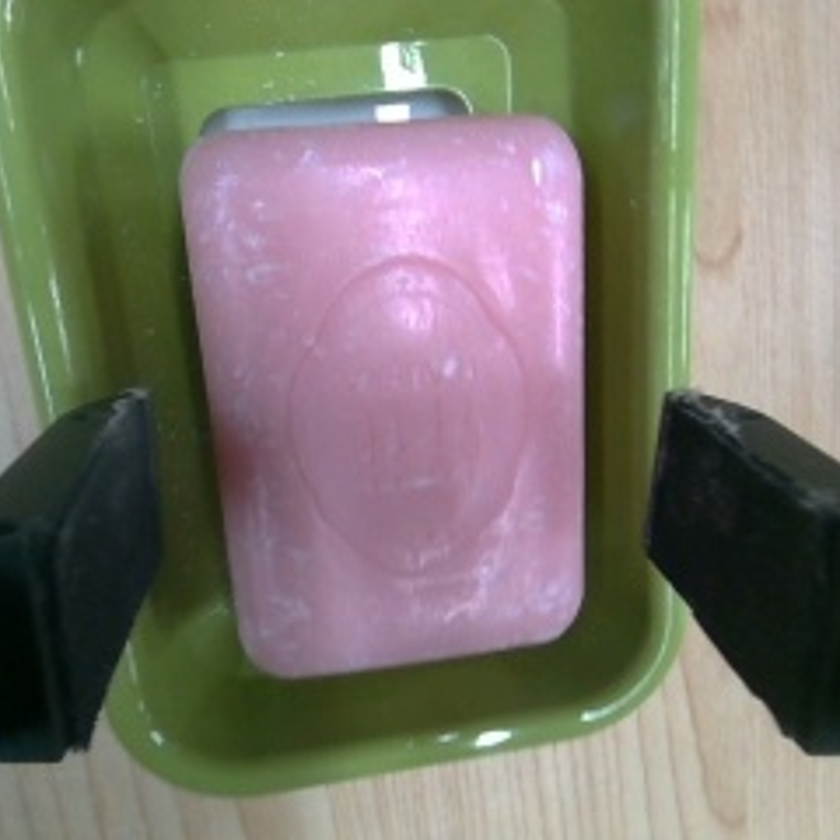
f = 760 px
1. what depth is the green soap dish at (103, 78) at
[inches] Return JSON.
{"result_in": 4.2}
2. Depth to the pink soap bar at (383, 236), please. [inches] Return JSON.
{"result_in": 3.7}
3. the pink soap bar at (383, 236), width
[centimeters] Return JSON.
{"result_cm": 5.1}
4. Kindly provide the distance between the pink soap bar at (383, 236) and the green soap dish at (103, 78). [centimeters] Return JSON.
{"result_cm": 4.8}
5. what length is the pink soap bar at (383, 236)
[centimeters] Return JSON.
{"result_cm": 7.4}
